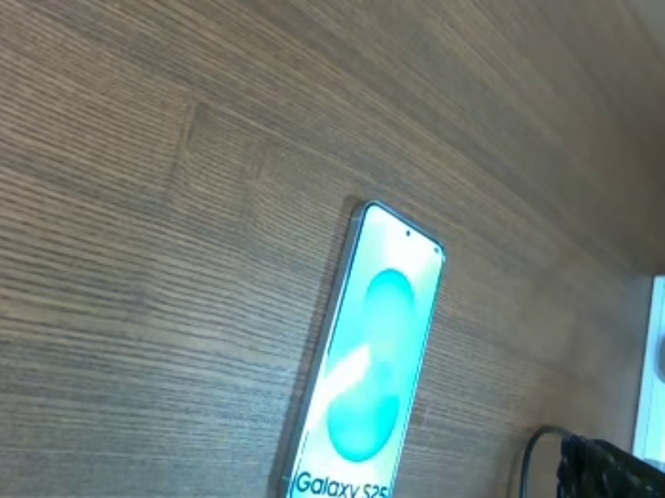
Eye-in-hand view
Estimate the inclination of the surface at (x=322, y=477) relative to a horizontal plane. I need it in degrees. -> Roughly 3 degrees.
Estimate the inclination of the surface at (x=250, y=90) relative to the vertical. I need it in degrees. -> Roughly 90 degrees.
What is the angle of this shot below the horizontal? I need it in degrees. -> Roughly 44 degrees.
